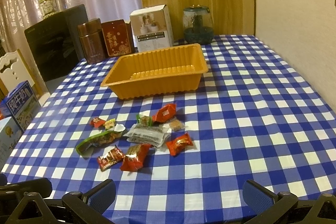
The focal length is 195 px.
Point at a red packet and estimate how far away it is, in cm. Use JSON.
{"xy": [134, 158], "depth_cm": 31.6}
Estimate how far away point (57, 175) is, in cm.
34.0
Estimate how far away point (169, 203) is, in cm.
28.0
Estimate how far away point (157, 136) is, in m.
0.362
